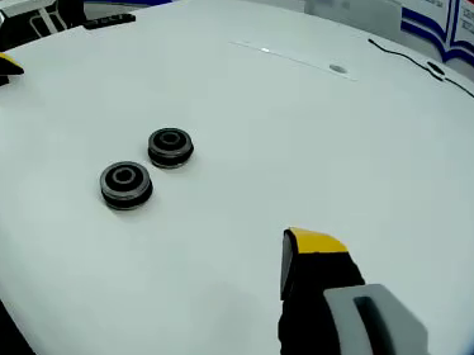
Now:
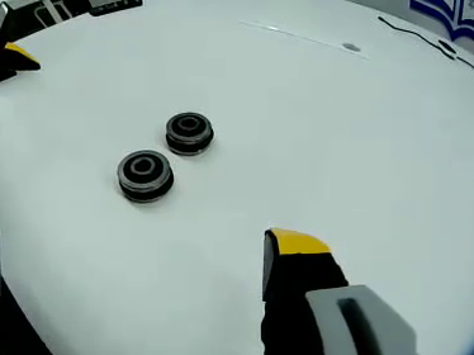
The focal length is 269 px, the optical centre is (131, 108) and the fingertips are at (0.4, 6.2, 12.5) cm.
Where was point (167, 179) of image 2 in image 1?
[146, 189]
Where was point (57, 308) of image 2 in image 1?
[39, 308]
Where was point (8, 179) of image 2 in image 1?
out of view
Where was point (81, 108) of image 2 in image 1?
[69, 119]
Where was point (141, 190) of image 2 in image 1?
[121, 198]
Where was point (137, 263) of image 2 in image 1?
[115, 266]
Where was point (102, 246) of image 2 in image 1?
[82, 250]
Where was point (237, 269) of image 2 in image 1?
[223, 276]
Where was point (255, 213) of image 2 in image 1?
[239, 222]
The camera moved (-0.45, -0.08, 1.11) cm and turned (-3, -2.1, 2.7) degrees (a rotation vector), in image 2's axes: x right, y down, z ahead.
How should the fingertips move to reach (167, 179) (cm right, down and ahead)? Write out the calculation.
In image 1: (146, 189)
Lens distortion: small
Without the rotation = (146, 189) rotated by (3, 2.1, -2.7) degrees = (159, 173)
Disparity in x = 159 − 167 = -8 px, too small to triangulate
Estimated depth ≈ 19.6 cm
Right of the camera = (x − centre x) × depth ÷ focal length = (167 − 131) × 19.6 ÷ 269 = 2.6 cm
Down from the camera = (y − centre y) × depth ÷ focal length = (179 − 108) × 19.6 ÷ 269 = 5.2 cm
Offset = (right, down, depth) − fingertips = (2.6, 5.2, 19.6) − (0.4, 6.2, 12.5) = (2.2, -1.0, 7.1) cm
Between the fingers? no
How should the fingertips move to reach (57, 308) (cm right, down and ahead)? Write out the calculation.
In image 1: (39, 308)
Lens distortion: too large to triangulate
Estimated depth ≈ 13.2 cm
Right of the camera ≈ -4.7 cm
Down from the camera ≈ 12.8 cm
Offset = (right, down, depth) − fingertips = (-4.7, 12.8, 13.2) − (0.4, 6.2, 12.5) = (-5.1, 6.6, 0.7) cm
Between the fingers? no
